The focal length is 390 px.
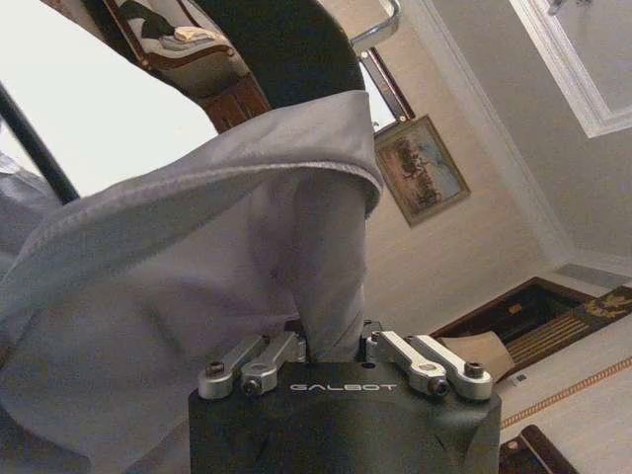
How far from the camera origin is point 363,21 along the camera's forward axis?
3.459 m

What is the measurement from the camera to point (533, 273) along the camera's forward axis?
3560mm

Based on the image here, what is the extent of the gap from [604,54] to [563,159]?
2.828 ft

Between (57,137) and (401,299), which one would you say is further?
(401,299)

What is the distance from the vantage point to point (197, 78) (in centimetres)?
315.4

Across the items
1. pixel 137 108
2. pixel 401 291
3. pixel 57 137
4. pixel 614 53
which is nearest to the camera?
pixel 57 137

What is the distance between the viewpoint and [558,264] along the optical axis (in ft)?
11.530

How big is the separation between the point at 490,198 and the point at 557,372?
5.784ft

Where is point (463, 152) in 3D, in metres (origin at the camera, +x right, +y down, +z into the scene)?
(1.385, -0.797, 3.512)

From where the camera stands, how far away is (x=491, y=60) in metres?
3.038

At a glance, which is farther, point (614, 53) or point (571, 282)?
point (571, 282)

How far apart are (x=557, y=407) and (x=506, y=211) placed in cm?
199.0

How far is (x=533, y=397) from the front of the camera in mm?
2133

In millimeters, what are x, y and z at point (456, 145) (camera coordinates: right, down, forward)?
(1321, -860, 3510)

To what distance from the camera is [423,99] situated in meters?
3.495

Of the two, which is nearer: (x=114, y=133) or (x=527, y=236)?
(x=114, y=133)

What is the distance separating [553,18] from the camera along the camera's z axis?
233.0 centimetres

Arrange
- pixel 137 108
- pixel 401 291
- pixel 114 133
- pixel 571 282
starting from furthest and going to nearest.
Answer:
pixel 401 291, pixel 571 282, pixel 137 108, pixel 114 133

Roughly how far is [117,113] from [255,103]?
94.48 inches

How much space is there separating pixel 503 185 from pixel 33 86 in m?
3.651

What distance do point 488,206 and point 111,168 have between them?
3.482m

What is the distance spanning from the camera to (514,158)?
11.410ft

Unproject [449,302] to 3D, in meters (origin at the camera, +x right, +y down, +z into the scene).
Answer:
(1.303, 0.594, 3.642)
